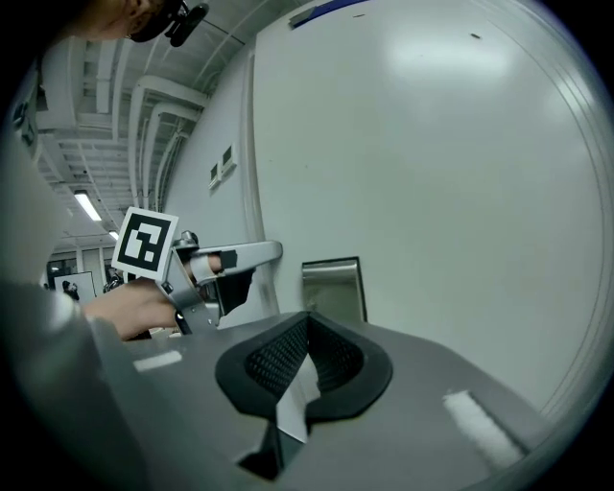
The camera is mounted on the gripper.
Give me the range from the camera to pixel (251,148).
317 millimetres
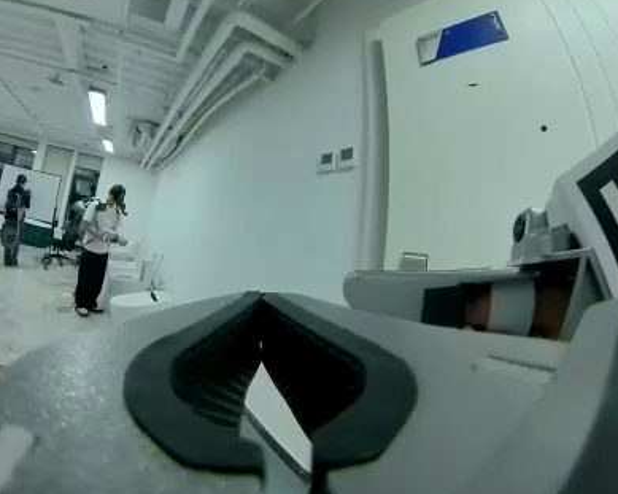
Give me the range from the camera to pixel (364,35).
796 millimetres
